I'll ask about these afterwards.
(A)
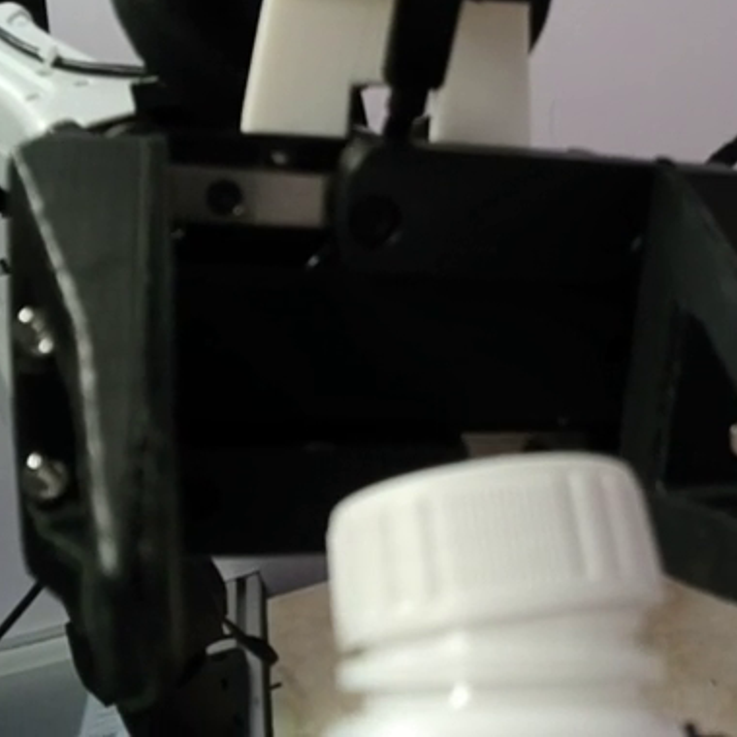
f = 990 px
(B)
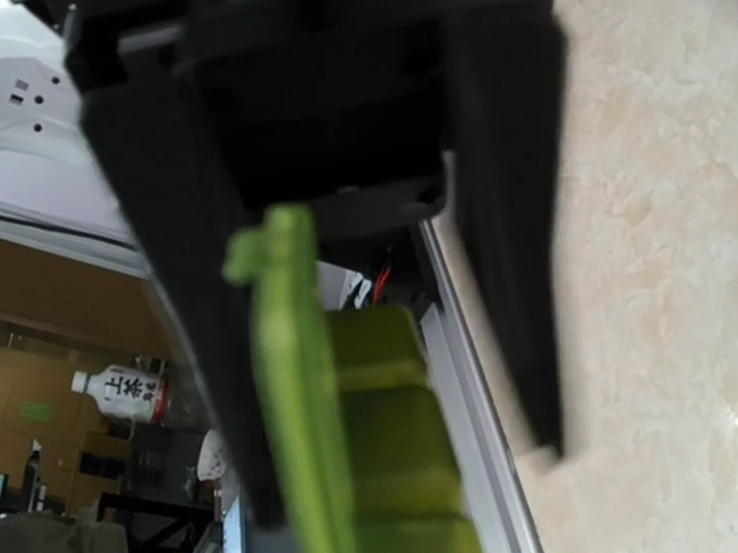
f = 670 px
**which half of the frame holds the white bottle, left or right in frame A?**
Right.

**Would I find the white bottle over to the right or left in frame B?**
Left.

